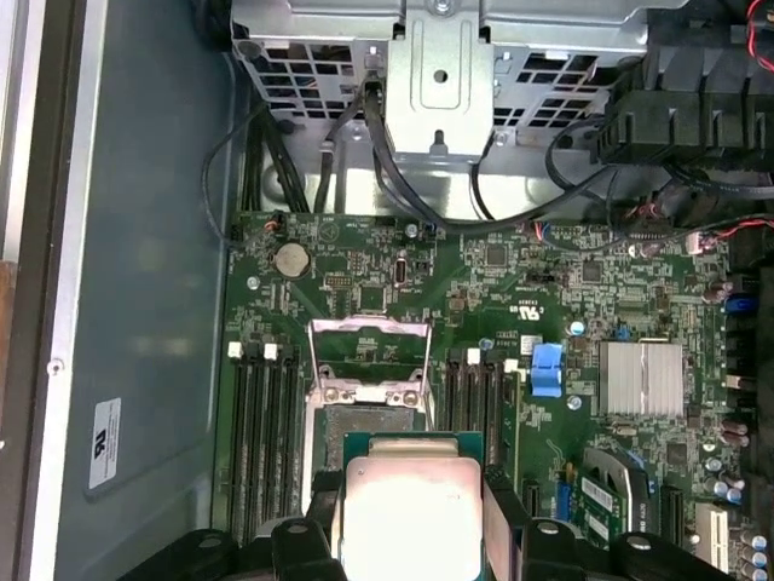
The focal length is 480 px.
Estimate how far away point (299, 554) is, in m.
0.094
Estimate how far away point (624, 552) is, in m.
0.101
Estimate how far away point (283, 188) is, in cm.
30.4
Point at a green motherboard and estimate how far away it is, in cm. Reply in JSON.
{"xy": [498, 295], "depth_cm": 28.9}
